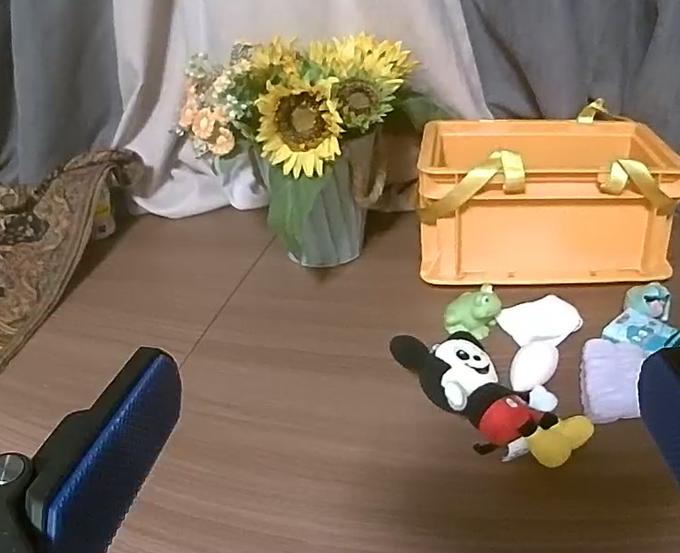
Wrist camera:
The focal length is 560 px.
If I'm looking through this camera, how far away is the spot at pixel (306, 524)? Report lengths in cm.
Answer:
roughly 37.1 cm
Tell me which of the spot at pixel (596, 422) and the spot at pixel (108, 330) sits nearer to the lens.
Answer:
the spot at pixel (596, 422)
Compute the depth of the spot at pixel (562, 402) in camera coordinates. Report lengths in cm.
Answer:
roughly 43.9 cm
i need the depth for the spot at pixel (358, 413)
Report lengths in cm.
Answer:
roughly 46.4 cm
